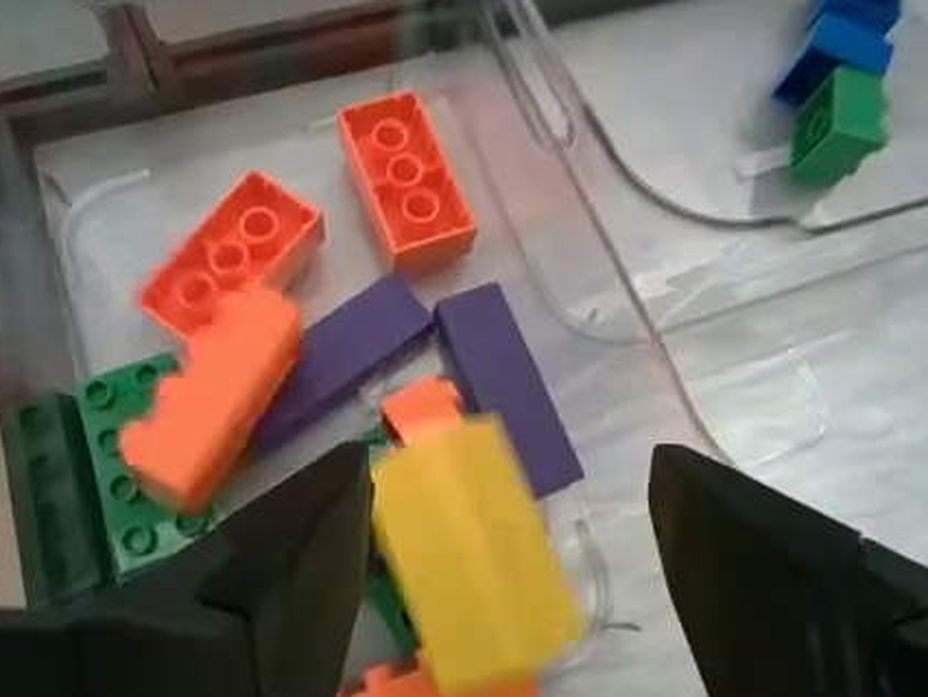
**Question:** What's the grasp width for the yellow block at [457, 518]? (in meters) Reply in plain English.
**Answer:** The yellow block at [457, 518] has a width of 0.039 m.

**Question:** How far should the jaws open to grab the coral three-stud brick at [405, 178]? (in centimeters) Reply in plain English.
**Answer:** In reality, the coral three-stud brick at [405, 178] is 3.5 cm wide.

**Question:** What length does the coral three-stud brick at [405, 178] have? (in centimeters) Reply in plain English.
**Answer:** Judging from the image, the coral three-stud brick at [405, 178] is about 7.1 cm long.

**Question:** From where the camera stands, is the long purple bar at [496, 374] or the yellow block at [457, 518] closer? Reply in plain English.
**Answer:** The nearer to the camera, of the long purple bar at [496, 374] and the yellow block at [457, 518], is the yellow block.

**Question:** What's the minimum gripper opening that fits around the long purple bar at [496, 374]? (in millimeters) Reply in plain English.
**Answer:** The long purple bar at [496, 374] has a width of 26 mm.

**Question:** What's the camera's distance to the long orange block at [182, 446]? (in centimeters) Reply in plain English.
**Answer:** The distance between the lens and the long orange block at [182, 446] is 20.6 cm.

